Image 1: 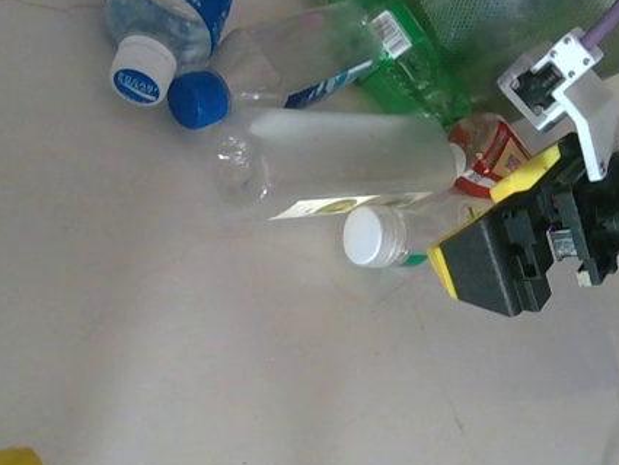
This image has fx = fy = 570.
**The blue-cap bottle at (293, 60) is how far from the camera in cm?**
35.8 centimeters

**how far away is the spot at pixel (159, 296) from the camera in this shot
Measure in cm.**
30.8 centimeters

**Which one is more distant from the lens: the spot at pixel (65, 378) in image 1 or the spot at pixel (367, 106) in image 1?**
the spot at pixel (367, 106) in image 1

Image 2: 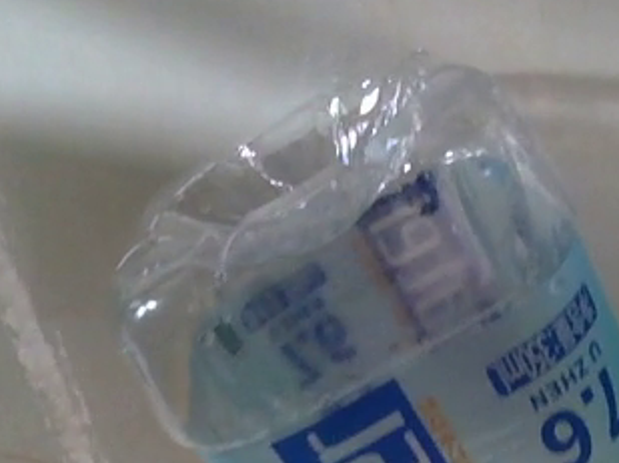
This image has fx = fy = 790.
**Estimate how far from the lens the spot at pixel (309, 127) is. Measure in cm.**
13.3 centimeters

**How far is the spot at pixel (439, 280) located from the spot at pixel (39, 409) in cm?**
9.0 centimeters

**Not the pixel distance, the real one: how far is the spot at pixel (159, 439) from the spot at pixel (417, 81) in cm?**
8.0 centimeters

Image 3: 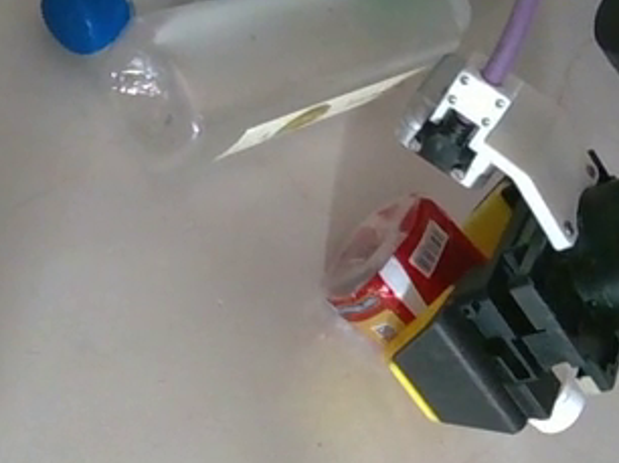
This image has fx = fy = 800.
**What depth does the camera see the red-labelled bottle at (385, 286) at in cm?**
33.0 centimeters

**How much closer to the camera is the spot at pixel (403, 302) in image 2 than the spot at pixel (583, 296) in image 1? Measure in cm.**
47.7 centimeters

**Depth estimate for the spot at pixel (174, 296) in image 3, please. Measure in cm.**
33.0 centimeters

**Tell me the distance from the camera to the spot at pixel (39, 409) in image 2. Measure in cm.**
14.4 centimeters

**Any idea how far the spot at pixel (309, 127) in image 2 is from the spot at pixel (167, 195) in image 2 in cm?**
2.6 centimeters

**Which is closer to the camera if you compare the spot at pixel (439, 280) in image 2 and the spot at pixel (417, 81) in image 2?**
the spot at pixel (439, 280) in image 2

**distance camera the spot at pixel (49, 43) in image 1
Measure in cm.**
32.1 centimeters

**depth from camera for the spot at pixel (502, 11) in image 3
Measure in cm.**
51.6 centimeters

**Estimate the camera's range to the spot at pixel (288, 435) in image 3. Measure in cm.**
33.4 centimeters

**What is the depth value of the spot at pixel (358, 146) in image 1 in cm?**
35.6 centimeters

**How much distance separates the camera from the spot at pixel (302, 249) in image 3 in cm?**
37.0 centimeters

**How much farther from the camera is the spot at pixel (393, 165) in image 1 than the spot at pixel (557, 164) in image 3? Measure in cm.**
8.6 centimeters

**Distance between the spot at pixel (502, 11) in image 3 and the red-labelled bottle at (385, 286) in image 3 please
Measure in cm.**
26.7 centimeters

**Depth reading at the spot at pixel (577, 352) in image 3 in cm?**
27.6 centimeters

